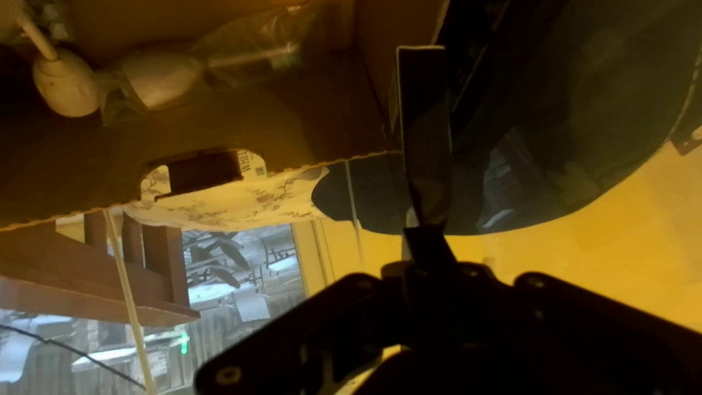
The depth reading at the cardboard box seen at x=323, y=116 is thirty-one centimetres.
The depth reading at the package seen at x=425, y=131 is sixteen centimetres.
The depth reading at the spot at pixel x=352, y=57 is thirty-three centimetres.
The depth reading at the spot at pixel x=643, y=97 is nineteen centimetres.
